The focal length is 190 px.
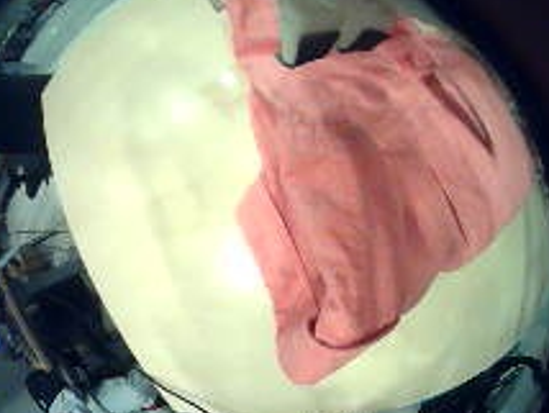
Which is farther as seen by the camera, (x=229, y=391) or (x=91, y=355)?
(x=91, y=355)

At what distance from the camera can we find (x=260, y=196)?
0.518 ft

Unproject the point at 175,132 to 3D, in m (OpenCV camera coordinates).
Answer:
(-0.091, -0.081, 0.180)

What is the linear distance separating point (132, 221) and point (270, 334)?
20.9 centimetres

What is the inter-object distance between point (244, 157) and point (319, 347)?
0.154m

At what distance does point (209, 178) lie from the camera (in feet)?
0.584

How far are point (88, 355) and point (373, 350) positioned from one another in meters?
2.146

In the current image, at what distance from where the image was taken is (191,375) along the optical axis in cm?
18.8

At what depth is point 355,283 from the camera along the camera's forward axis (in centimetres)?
8.0

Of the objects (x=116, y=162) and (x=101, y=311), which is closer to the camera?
(x=116, y=162)

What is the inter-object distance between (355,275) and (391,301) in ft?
0.092

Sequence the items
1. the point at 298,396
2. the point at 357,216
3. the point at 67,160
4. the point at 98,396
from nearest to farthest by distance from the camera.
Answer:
the point at 357,216
the point at 298,396
the point at 67,160
the point at 98,396

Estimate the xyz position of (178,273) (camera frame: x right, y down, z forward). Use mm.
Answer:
(-105, 69, 184)

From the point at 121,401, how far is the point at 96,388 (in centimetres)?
26.2

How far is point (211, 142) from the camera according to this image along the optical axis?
0.581 feet

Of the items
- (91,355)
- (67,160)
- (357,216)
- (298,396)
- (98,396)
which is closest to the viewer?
(357,216)

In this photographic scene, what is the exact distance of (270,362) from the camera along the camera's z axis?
0.578 ft

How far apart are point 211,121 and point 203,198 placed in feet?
0.241

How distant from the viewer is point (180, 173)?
0.181 m

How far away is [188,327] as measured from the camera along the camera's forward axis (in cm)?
18.5

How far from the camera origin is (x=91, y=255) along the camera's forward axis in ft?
0.651

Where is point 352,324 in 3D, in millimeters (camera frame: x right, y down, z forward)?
(38, 48, 73)

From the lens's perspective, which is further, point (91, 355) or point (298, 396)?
point (91, 355)
